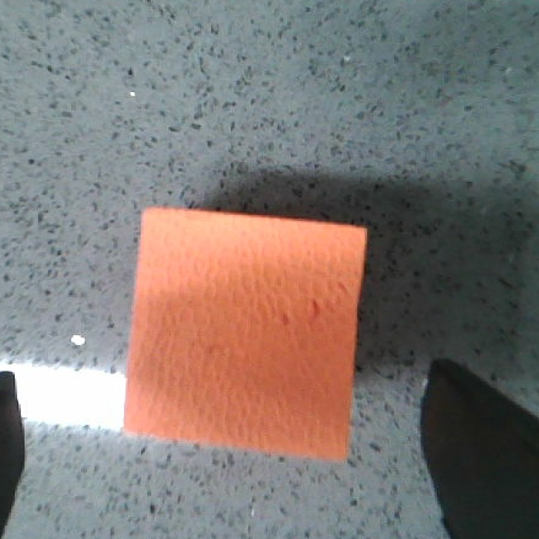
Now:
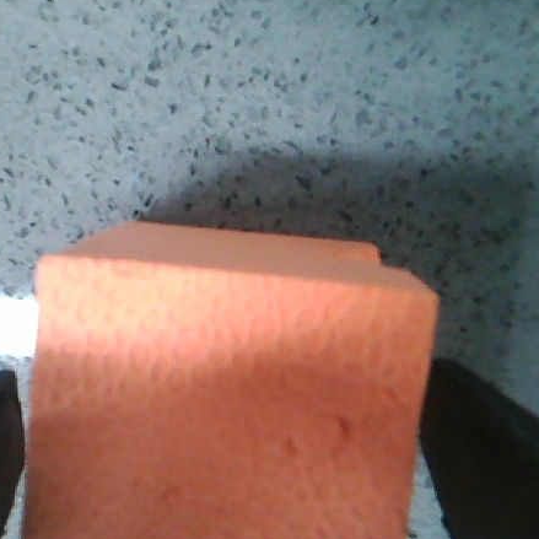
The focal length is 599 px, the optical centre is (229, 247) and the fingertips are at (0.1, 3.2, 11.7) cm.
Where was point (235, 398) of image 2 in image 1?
[253, 290]
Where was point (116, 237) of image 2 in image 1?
[180, 209]
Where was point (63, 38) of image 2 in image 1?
[138, 98]
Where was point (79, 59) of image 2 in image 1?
[148, 111]
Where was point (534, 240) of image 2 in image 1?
[453, 232]
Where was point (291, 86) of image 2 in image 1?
[288, 129]
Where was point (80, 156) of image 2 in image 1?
[146, 175]
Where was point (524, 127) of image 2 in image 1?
[442, 156]
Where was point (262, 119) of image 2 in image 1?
[268, 151]
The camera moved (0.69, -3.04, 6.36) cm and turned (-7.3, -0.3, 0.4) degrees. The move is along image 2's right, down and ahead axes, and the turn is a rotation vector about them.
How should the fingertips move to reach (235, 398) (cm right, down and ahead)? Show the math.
Same point in image 1: (253, 290)
Lens distortion: small
Corrected for the turn = (253, 290) rotated by (7.3, 0.3, -0.4) degrees = (256, 213)
Disparity in y = 213 - 398 = -185 px
Pixels from centre = 213 - 247 = -34 px
Depth = (focal length × move down - pixels from centre × move ahead) / disparity = (599 × (-3.04) - (-34) × 6.36) / (-185) = (-1820.96 - (-216.24)) / (-185) = -1604.72 / (-185) = 8.7 cm
Right of the camera = (x - centre x) × depth / focal length = (235 - 229) × 8.7 / 599 = 0.1 cm
Down from the camera = (y - centre y) × depth / focal length = (398 - 247) × 8.7 / 599 = 2.2 cm
From the fingertips = (right, down, depth) - fingertips = (0.1, 2.2, 8.7) - (0.1, 3.2, 11.7) = (0.0, -1.0, -3.0) cm
Between the fingers? no
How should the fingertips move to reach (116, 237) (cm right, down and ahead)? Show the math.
Same point in image 1: (180, 209)
Lens distortion: small
Corrected for the turn = (180, 209) rotated by (7.3, 0.3, -0.4) degrees = (182, 132)
Disparity in y = 132 - 237 = -105 px
Pixels from centre = 132 - 247 = -115 px
Depth = (focal length × move down - pixels from centre × move ahead) / disparity = (599 × (-3.04) - (-115) × 6.36) / (-105) = (-1820.96 - (-731.4)) / (-105) = -1089.56 / (-105) = 10.4 cm
Right of the camera = (x - centre x) × depth / focal length = (116 - 229) × 10.4 / 599 = -2.0 cm
Down from the camera = (y - centre y) × depth / focal length = (237 - 247) × 10.4 / 599 = -0.2 cm
From the fingertips = (right, down, depth) - fingertips = (-2.0, -0.2, 10.4) - (0.1, 3.2, 11.7) = (-2.1, -3.4, -1.3) cm
Between the fingers? no
